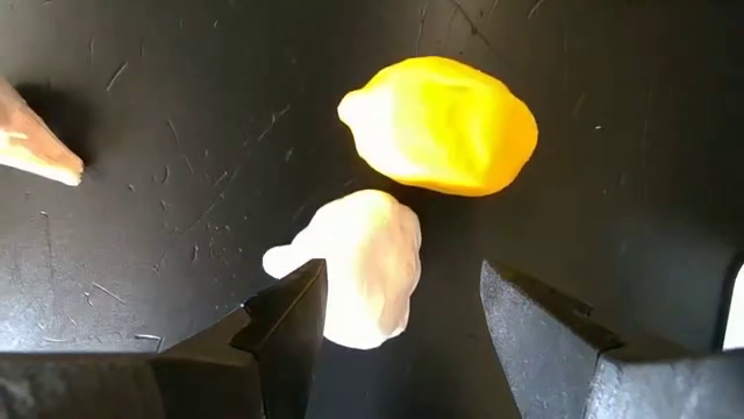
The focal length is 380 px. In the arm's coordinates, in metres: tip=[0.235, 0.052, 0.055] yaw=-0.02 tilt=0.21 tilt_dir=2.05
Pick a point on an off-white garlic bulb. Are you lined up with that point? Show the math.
Off-white garlic bulb: pixel (363, 267)
Going straight down, the gripper lands at: (409, 262)
Gap right in the picture ≈ -0.014 m
Gap up in the picture ≈ 0.001 m
Picture right, in the arm's axes = (cos(yaw), sin(yaw)) = (cos(-0.02), sin(-0.02)) = (1.000, -0.020)
Picture up, in the arm's axes = (-sin(yaw), cos(yaw)) = (0.020, 1.000)
Move = gap right · picture right + gap up · picture up = -0.014 · (1.000, -0.020) + 0.001 · (0.020, 1.000) = (-0.014, 0.001) m
Target = tip + move = (0.235, 0.052) + (-0.014, 0.001) = (0.221, 0.053) m
Length of the move = √((-0.014)² + 0.001²) = 0.014 m
Lined up (within 0.02 m)? 0.014 < 0.02, so yes
